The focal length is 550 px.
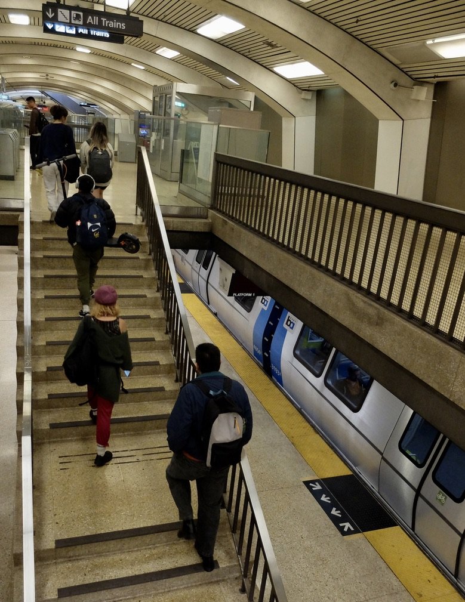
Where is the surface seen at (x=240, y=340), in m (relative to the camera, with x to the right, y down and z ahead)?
(0.17, 0.87, 12.16)

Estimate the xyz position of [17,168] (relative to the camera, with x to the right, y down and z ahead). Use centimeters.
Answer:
(-341, -210, 869)

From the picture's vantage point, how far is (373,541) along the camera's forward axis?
614 cm

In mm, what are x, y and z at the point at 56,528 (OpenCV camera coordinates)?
(-1305, 1685, 4059)

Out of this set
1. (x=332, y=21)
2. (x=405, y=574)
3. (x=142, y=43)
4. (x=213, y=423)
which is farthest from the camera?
(x=142, y=43)

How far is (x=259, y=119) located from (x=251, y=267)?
5185 mm

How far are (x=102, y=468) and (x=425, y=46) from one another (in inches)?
343

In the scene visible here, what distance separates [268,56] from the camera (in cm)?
1499

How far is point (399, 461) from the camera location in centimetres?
646

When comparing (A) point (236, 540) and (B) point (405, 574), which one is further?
(B) point (405, 574)

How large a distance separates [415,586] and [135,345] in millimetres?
3789

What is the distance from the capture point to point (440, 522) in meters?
5.78

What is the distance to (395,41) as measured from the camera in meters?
9.93

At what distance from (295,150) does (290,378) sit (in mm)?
9590

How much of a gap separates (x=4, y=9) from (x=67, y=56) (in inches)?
453

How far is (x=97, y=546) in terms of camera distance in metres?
4.03

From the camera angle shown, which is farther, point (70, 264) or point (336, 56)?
point (336, 56)

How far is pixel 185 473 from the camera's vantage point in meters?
3.77

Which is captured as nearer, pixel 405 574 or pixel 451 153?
pixel 405 574

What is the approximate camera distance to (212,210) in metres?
8.93

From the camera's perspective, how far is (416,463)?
6.20 m

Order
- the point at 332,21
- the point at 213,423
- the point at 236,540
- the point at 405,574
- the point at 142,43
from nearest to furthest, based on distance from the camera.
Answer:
the point at 213,423 < the point at 236,540 < the point at 405,574 < the point at 332,21 < the point at 142,43

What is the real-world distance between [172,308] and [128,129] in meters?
8.28
